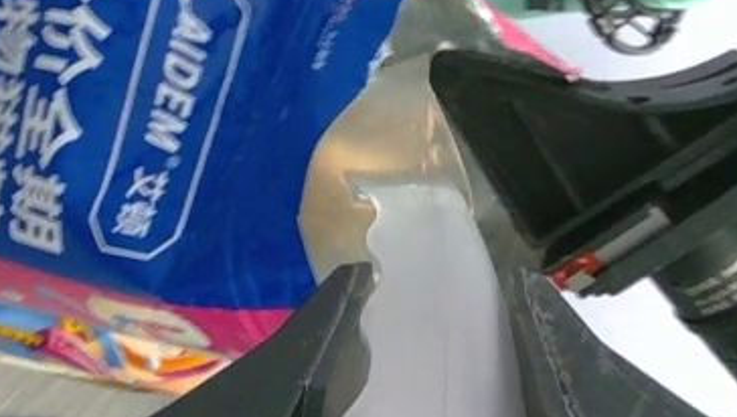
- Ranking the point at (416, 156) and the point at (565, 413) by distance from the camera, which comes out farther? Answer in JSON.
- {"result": "point at (416, 156)"}
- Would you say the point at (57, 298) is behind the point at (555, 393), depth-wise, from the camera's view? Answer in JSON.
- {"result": true}
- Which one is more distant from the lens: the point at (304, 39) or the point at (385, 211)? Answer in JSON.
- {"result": "point at (304, 39)"}
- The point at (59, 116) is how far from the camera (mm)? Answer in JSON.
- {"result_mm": 222}
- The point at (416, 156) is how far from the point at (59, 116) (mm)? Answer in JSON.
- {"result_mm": 92}
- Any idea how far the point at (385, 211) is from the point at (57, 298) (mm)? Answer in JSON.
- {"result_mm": 119}
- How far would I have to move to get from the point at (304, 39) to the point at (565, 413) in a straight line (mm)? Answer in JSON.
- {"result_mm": 148}
